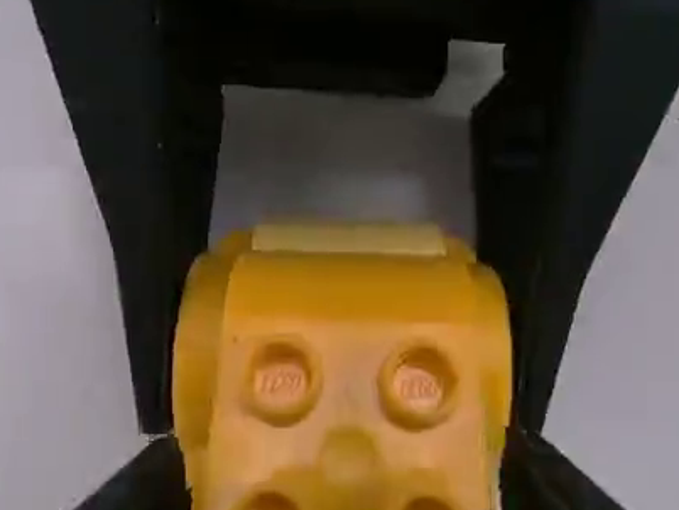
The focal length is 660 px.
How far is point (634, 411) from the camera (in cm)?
13.6
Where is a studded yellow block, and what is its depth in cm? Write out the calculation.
Pixel: (350, 385)
Edge pixels: (176, 425), (507, 425)
Apparent size = 507 - 176 = 331 px
Real size ≈ 4.6 cm
Depth = focal length × real size / apparent size = 660 × 4.6 / 331 = 9.2 cm
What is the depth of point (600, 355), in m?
0.141
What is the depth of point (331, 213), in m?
0.154
